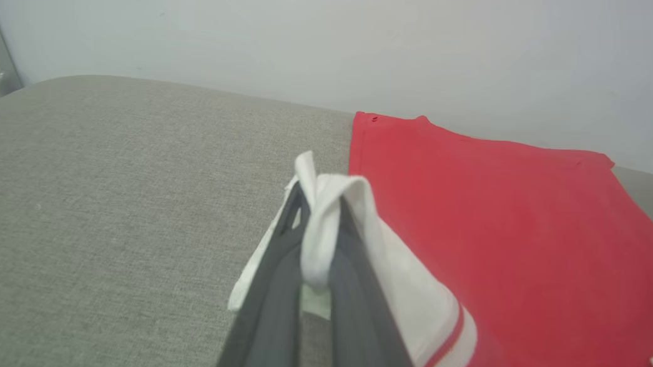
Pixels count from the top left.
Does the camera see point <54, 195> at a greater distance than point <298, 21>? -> no
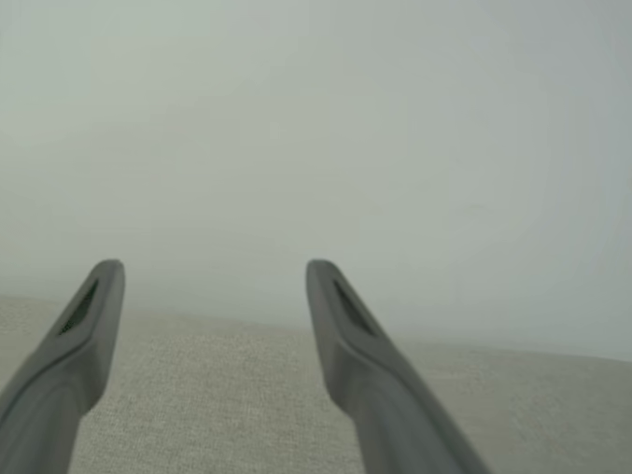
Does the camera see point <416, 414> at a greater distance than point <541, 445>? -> no
